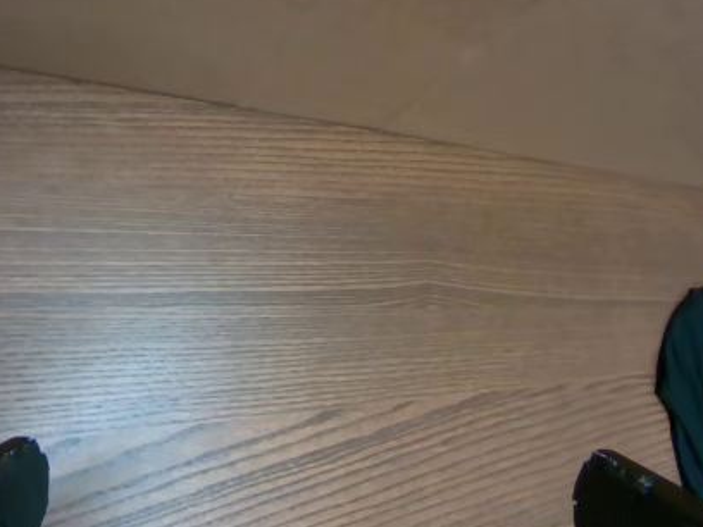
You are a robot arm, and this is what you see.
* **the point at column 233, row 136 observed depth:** 46 centimeters
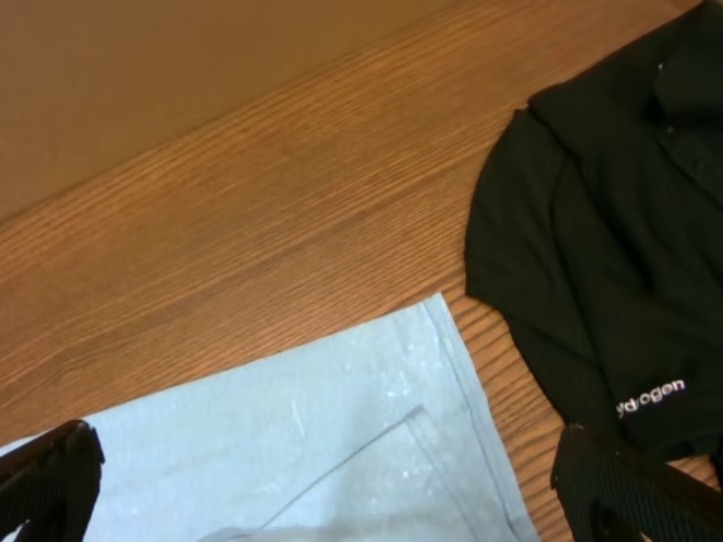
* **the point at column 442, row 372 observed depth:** 35 centimeters
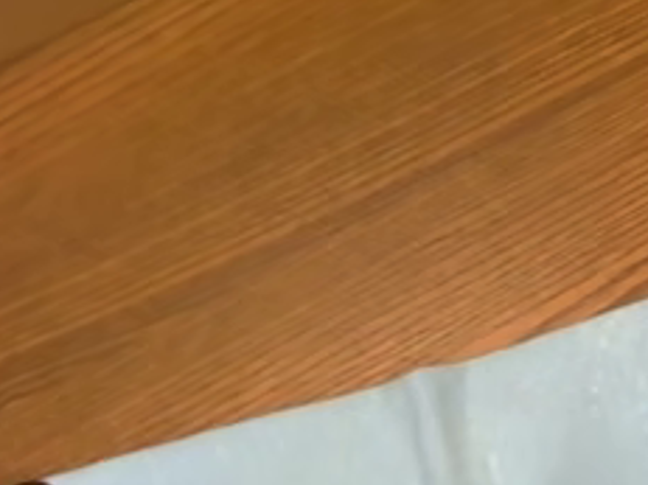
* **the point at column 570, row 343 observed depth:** 35 centimeters
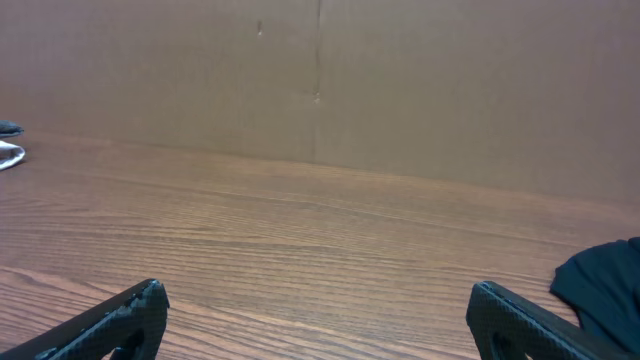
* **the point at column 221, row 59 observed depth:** 58 centimeters
